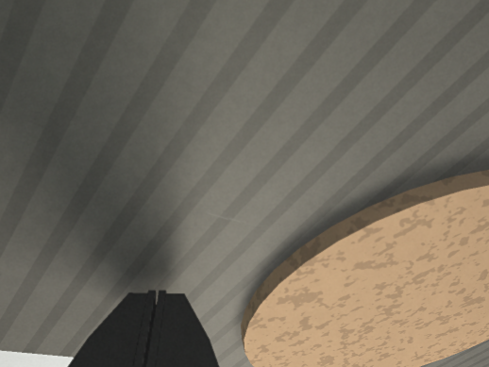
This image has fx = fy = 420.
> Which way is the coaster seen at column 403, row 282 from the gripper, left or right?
Right, no doubt.
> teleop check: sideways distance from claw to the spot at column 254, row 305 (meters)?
Around 0.024 meters to the right.
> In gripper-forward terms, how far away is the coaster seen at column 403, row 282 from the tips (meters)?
Roughly 0.012 meters.
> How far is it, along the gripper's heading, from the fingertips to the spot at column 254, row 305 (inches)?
Still 0.3 inches.
